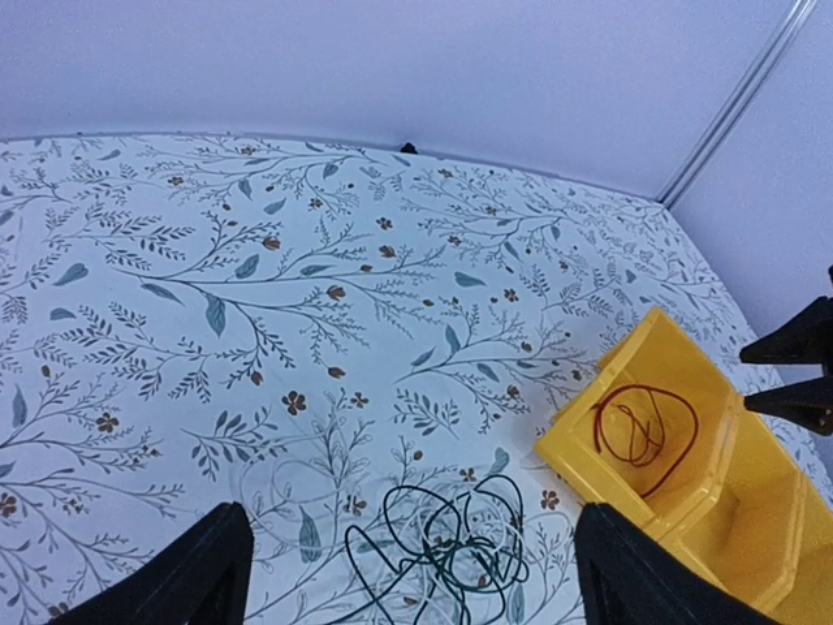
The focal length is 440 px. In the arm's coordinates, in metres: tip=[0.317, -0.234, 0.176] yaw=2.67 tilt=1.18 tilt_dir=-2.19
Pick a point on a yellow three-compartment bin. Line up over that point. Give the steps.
Yellow three-compartment bin: at (736, 508)
Spot straight below the gripper: (311, 582)
Error right in the picture ≈ 0.409 m
Error up in the picture ≈ 0.043 m
Picture right, in the arm's axes = (cos(yaw), sin(yaw)) = (cos(2.67), sin(2.67)) = (-0.891, 0.454)
Picture up, in the arm's axes = (-sin(yaw), cos(yaw)) = (-0.454, -0.891)
Move = error right × picture right + error up × picture up = 0.409 × (-0.891, 0.454) + 0.043 × (-0.454, -0.891) = (-0.384, 0.147) m
Goal = tip + move = (0.317, -0.234) + (-0.384, 0.147) = (-0.067, -0.087) m
Length of the move = √((-0.384)² + 0.147²) = 0.411 m
Lined up already (within 0.02 m)? 0.411 ≥ 0.02, so no
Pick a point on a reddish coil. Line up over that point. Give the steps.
Reddish coil: at (655, 445)
Spot straight below the gripper: (311, 582)
Error right in the picture ≈ 0.299 m
Error up in the picture ≈ 0.114 m
Picture right, in the arm's axes = (cos(yaw), sin(yaw)) = (cos(2.67), sin(2.67)) = (-0.891, 0.454)
Picture up, in the arm's axes = (-sin(yaw), cos(yaw)) = (-0.454, -0.891)
Move = error right × picture right + error up × picture up = 0.299 × (-0.891, 0.454) + 0.114 × (-0.454, -0.891) = (-0.318, 0.034) m
Goal = tip + move = (0.317, -0.234) + (-0.318, 0.034) = (-0.001, -0.200) m
Length of the move = √((-0.318)² + 0.034²) = 0.320 m
Lined up already (within 0.02 m)? 0.320 ≥ 0.02, so no
